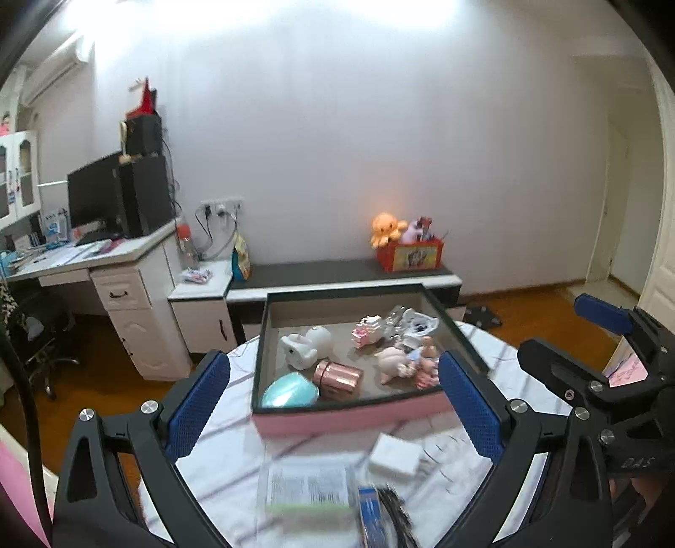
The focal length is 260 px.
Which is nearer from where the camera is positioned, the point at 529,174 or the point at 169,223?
the point at 169,223

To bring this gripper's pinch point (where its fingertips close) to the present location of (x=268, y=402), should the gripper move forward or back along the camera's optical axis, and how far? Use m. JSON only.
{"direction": "forward", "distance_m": 0.114}

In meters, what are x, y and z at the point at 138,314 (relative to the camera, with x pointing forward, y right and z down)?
(0.877, -0.826, 0.158)

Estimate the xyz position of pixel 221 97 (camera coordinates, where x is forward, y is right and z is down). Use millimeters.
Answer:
(992, -558, -912)

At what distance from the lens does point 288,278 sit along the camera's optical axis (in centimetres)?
126.8

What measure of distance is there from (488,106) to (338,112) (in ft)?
3.18

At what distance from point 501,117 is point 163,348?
2318 millimetres

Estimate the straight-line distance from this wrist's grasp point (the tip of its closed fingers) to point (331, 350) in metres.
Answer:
0.23

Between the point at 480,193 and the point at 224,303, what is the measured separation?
158.0 centimetres

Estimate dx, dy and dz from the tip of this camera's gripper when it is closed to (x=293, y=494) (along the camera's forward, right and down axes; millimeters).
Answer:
(33, -32, 151)

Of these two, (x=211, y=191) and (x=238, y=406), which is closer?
(x=238, y=406)

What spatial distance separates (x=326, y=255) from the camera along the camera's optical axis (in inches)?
56.93

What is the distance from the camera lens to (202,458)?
0.21m

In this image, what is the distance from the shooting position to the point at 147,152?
0.85 m

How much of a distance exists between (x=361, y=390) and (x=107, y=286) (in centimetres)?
109.2

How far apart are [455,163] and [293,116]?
937 millimetres

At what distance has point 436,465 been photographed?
20.4 cm

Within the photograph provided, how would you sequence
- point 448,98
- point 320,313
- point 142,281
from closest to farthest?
point 320,313 → point 142,281 → point 448,98

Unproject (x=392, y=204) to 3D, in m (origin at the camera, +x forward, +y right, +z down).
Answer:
(1.362, 0.333, -0.400)

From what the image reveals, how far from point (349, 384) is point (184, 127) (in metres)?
1.41

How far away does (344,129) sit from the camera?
115.7 centimetres

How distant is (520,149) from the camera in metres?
1.27

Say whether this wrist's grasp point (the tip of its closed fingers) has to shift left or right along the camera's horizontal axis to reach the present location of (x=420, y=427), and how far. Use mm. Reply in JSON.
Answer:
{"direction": "right", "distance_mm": 103}

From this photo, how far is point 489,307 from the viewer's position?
167.4 cm

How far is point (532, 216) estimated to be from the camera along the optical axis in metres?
1.50

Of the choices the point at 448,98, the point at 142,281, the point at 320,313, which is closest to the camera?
the point at 320,313

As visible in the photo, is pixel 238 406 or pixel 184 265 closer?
pixel 238 406
